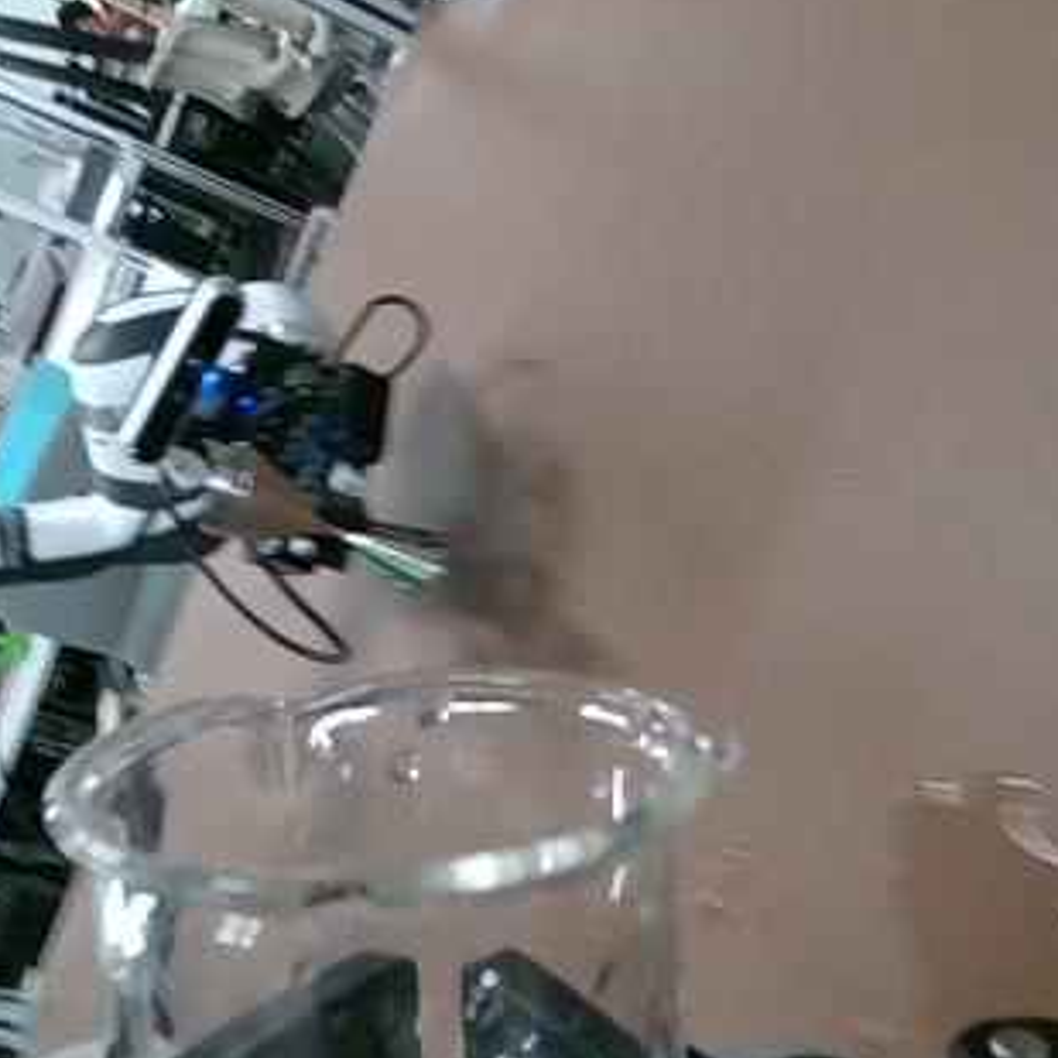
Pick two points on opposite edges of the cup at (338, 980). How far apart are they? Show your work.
Physical size ≈ 4.2 cm
Edges: (107, 980), (676, 980)
Apparent size = 676 - 107 = 569 px
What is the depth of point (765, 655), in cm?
52.1
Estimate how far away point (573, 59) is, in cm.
94.8
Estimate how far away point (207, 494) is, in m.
0.682
